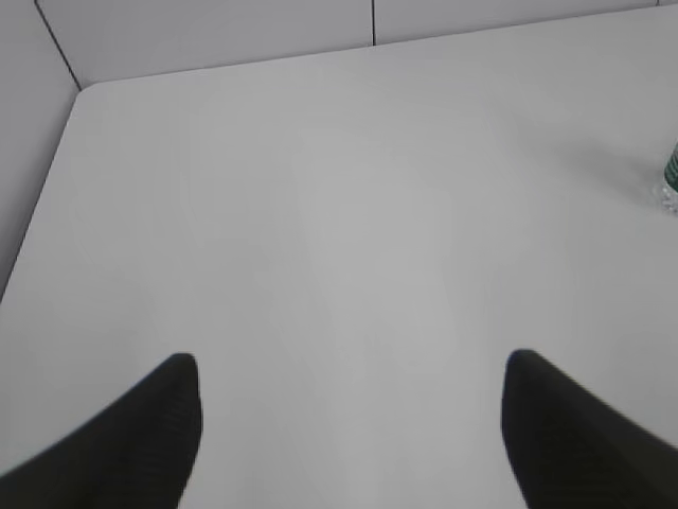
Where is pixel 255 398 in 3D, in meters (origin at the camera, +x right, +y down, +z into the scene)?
(-0.063, 0.122, 0.397)

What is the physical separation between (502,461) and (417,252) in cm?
18.7

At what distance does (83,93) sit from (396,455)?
637 millimetres

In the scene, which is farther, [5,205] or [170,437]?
[5,205]

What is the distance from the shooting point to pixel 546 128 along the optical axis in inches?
22.48

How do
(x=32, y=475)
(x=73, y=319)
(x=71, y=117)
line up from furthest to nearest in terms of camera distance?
(x=71, y=117) > (x=73, y=319) > (x=32, y=475)

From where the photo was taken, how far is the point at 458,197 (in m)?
0.515

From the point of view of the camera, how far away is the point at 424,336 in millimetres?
416

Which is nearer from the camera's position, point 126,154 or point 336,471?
point 336,471

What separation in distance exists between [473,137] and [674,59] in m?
0.282

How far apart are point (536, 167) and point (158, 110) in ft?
1.530

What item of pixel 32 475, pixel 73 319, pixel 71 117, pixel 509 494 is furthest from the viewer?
pixel 71 117

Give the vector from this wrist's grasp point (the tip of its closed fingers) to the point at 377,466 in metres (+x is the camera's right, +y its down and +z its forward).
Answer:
(0.023, 0.119, 0.235)

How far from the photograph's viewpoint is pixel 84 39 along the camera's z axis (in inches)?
27.24

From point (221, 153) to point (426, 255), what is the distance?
27.6 cm

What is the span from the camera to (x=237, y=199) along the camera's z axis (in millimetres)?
548

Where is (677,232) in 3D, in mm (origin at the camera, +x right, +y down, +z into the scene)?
(295, -4, 458)

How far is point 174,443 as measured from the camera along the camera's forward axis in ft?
0.340

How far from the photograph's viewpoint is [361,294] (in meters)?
0.450

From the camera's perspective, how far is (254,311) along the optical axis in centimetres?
45.0

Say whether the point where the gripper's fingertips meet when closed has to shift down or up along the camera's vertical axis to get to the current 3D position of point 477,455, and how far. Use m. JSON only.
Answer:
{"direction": "down", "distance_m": 0.111}

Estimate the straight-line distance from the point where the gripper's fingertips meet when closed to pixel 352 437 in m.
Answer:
0.271

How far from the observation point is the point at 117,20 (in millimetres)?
679

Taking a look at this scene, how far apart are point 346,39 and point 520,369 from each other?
2.268 ft

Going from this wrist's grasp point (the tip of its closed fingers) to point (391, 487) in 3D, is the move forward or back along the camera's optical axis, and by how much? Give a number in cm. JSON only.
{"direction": "forward", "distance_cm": 22.5}

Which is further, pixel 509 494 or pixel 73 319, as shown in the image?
pixel 73 319

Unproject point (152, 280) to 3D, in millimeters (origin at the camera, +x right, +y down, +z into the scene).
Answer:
(-174, 40, 486)
